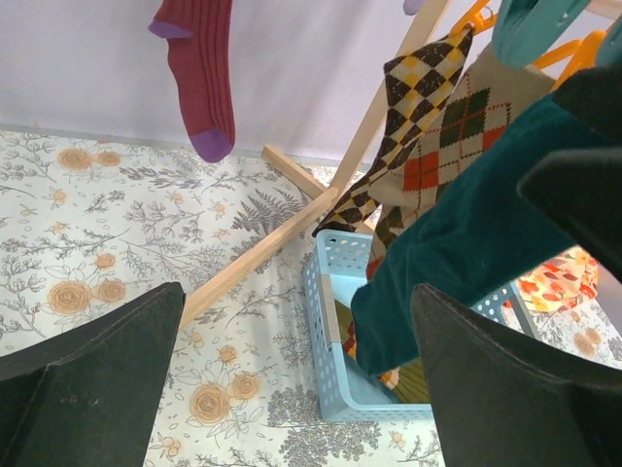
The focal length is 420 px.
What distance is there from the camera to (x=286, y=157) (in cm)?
65.9

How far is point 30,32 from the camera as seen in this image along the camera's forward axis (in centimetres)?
46.0

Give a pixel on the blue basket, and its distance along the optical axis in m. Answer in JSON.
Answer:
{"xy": [327, 321], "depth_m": 0.439}

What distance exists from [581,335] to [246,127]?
646 millimetres

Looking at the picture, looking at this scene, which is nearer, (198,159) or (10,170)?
(10,170)

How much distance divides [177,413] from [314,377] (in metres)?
0.153

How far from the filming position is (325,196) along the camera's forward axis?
62.1 cm

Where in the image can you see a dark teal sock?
[463,253]

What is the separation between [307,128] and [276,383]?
40.4 cm

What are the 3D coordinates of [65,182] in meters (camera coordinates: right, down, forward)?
(-0.303, -0.063, 0.506)

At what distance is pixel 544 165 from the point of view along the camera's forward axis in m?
0.096

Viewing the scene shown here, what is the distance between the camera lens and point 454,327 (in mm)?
109

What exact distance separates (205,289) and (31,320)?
16.9cm

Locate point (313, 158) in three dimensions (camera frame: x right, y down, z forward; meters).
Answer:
(0.003, -0.129, 0.721)

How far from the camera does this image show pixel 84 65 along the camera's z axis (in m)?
0.505

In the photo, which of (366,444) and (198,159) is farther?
(198,159)

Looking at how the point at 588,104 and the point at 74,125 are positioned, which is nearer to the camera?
the point at 588,104

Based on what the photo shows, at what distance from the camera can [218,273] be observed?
0.469 meters

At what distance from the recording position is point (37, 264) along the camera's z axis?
433mm
